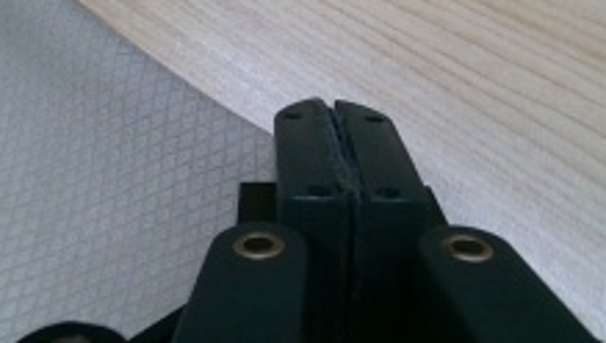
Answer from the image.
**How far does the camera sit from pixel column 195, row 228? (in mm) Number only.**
106

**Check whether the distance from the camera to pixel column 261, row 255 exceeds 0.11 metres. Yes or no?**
no

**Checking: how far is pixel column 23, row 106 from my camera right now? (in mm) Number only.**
133

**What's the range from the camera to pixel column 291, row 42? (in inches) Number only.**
5.7

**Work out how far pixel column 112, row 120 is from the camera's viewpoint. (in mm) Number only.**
131

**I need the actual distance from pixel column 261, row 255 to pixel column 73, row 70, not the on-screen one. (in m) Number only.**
0.088

